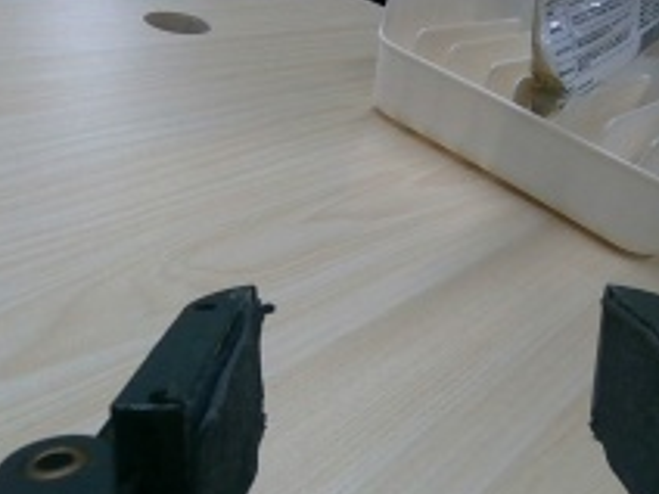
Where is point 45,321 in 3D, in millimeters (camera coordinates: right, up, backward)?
(-102, -27, -248)

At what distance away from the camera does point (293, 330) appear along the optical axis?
26.7cm

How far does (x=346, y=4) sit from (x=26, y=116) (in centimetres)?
40.2

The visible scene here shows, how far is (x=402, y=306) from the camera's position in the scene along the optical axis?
0.965 feet

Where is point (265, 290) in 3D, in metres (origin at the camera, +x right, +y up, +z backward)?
(-0.026, -0.019, -0.285)

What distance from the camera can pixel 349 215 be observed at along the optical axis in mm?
348

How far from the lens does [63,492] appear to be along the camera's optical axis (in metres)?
0.063

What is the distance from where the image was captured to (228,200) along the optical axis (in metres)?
0.338

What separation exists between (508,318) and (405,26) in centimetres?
23.5

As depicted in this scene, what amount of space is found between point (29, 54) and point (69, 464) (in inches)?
16.79

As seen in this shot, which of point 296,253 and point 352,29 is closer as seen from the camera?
point 296,253

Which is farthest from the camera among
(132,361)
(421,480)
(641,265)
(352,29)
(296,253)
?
(352,29)

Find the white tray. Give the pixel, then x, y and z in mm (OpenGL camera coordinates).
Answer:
(589, 150), at (138, 51, -352)

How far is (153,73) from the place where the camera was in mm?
450

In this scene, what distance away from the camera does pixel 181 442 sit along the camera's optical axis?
6.9cm

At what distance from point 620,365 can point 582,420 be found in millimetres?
180

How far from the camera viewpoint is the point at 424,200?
37.7 centimetres

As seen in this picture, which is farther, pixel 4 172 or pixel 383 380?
pixel 4 172
